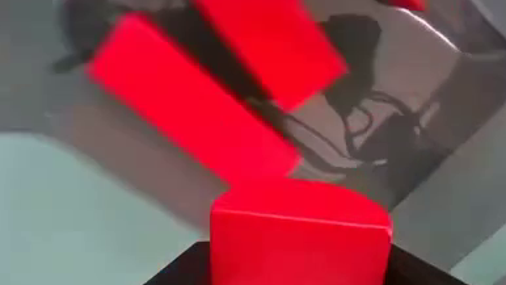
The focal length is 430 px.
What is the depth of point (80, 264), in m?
0.23
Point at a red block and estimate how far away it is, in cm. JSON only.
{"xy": [298, 229], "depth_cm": 8.9}
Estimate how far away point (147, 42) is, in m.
0.16
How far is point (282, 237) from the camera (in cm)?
9.0
